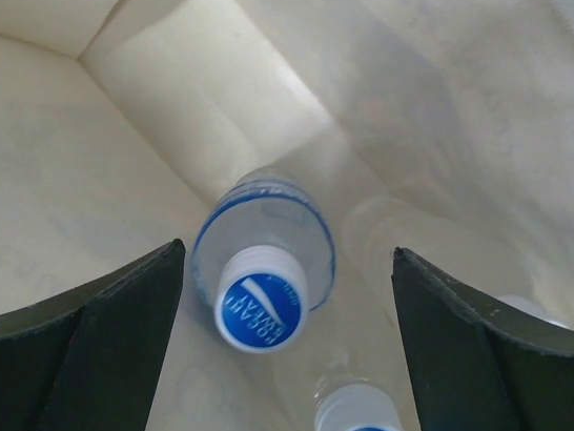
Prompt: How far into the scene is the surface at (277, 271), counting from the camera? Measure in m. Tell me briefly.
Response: The surface at (277, 271) has a depth from the camera of 0.127 metres.

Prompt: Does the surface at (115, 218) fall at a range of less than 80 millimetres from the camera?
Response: No.

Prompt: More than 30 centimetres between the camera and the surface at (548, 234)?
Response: No.

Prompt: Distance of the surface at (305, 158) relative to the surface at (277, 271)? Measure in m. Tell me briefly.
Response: The distance of the surface at (277, 271) from the surface at (305, 158) is about 0.208 metres.

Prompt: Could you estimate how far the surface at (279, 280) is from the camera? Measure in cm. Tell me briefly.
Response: The surface at (279, 280) appears at a camera distance of 12.6 centimetres.

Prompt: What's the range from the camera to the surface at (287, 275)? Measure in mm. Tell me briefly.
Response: In this image, the depth of the surface at (287, 275) is roughly 127 millimetres.

